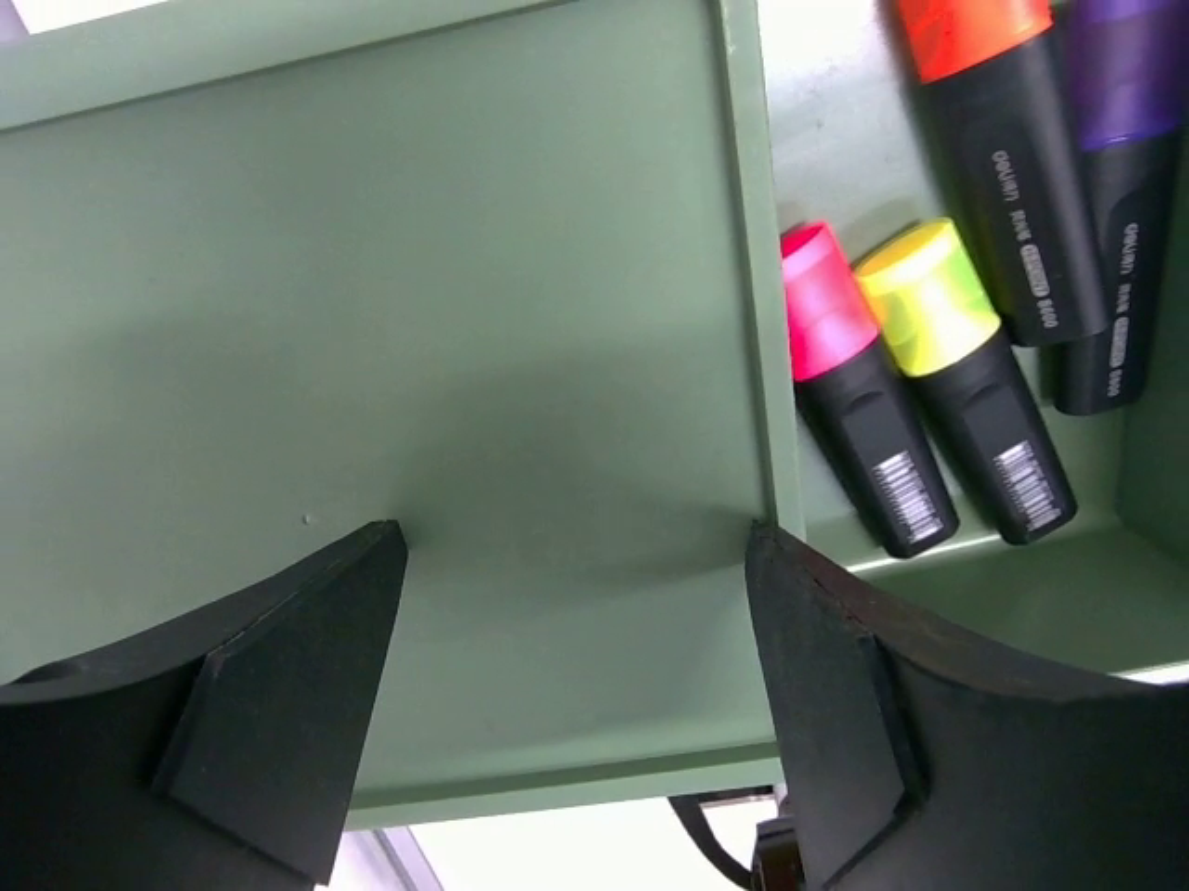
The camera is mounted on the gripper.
The pink highlighter at (x=851, y=398) lies at a distance from the purple highlighter at (x=1124, y=51) of about 9.6 cm.
Between the chunky orange-capped highlighter at (x=955, y=36) and the pink highlighter at (x=851, y=398), the one closer to the camera is the chunky orange-capped highlighter.
The estimated width of the yellow highlighter at (x=922, y=288) is 2.6 cm.
